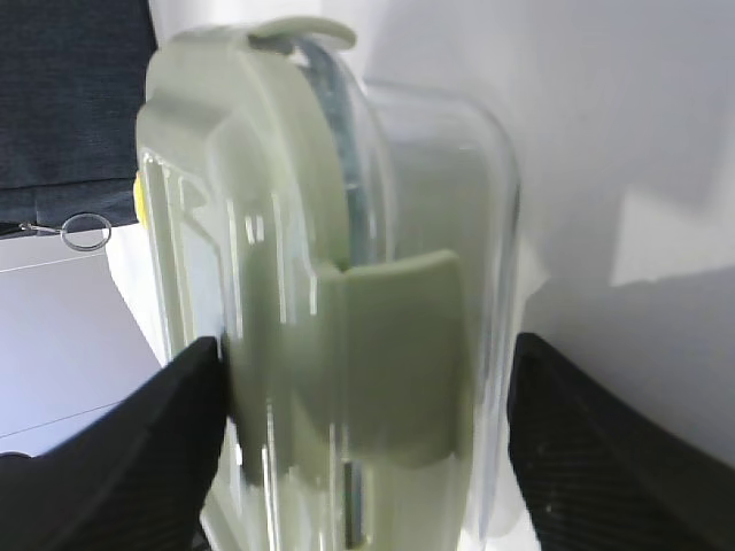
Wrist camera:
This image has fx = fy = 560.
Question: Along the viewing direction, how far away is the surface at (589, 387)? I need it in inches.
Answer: 3.7 inches

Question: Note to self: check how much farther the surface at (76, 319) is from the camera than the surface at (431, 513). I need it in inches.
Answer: 41.1 inches

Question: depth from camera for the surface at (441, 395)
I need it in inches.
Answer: 3.8 inches

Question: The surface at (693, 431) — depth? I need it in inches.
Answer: 3.9 inches

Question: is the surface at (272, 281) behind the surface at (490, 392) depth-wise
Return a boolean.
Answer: false

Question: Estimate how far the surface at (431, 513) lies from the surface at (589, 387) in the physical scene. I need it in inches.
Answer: 1.5 inches

